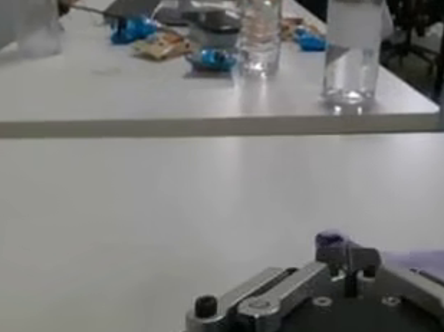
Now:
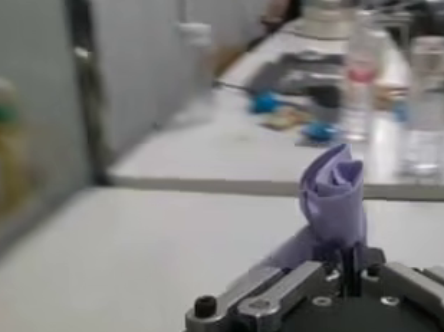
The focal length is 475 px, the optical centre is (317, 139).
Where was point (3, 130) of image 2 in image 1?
out of view
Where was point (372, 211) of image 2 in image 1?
[305, 149]
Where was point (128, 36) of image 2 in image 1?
out of view
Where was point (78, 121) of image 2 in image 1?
out of view
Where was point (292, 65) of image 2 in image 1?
out of view
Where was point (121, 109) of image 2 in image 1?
out of view
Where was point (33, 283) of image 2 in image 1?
out of view
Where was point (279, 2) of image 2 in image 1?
out of view
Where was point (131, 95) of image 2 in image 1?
out of view
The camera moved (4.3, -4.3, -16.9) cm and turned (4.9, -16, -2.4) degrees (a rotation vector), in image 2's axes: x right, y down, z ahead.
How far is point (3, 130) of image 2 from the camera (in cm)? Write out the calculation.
Same point in image 1: out of view, so can't triangulate
Depth ≈ 69.4 cm
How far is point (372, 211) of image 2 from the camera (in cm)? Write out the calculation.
Same point in image 1: (305, 149)
Lens distortion: small
Without the rotation = (305, 149) rotated by (-4.9, 16, 2.4) degrees = (439, 193)
Disparity in x = 439 - 372 = 67 px
Pixels from centre = 439 - 317 = 122 px
Depth = (focal length · move right - pixels from centre · move ahead) / disparity = (475 · 4.3 - 122 · (-16.9)) / 67 = (2042.5 - (-2061.8)) / 67 = 4104.3 / 67 = 61.3 cm
